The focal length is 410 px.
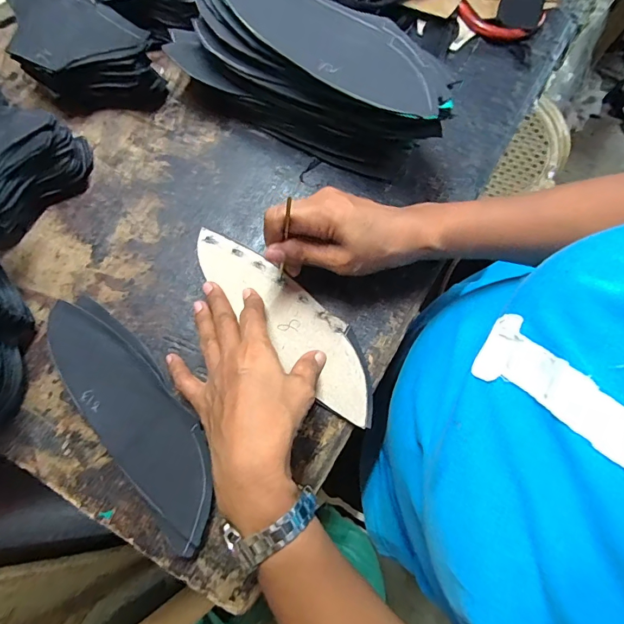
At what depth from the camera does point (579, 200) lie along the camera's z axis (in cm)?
31.9

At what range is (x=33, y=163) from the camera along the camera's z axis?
35.1 cm

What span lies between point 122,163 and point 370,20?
25.8cm

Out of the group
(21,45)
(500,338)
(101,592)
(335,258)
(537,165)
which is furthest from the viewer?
(537,165)

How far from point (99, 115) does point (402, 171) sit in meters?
0.306

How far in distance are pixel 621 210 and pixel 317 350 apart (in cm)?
24.8

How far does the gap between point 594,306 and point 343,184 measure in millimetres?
249

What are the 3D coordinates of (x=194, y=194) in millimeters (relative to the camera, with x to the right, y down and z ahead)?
(-113, -112, 397)

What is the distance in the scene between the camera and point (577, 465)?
0.189m

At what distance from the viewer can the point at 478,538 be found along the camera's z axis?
0.202 metres

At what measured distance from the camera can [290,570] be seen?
0.237 meters

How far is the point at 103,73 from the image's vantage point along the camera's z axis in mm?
378

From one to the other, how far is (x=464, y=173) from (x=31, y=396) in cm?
44.0

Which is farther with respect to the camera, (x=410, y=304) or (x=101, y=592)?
(x=101, y=592)

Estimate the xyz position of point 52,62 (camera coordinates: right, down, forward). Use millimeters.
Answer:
(-229, -221, 367)

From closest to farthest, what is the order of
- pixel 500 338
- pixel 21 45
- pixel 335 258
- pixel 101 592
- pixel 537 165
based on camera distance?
pixel 500 338
pixel 335 258
pixel 21 45
pixel 101 592
pixel 537 165

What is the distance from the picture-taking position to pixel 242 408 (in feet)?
0.870

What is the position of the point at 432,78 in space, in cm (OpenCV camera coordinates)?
(9.2, -17.8, 32.2)

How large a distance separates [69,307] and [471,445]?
1.085 ft

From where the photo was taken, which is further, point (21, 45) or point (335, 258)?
point (21, 45)

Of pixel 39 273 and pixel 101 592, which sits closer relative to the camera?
pixel 39 273

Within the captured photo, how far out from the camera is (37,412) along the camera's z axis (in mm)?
343

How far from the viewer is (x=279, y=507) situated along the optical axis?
9.57 inches
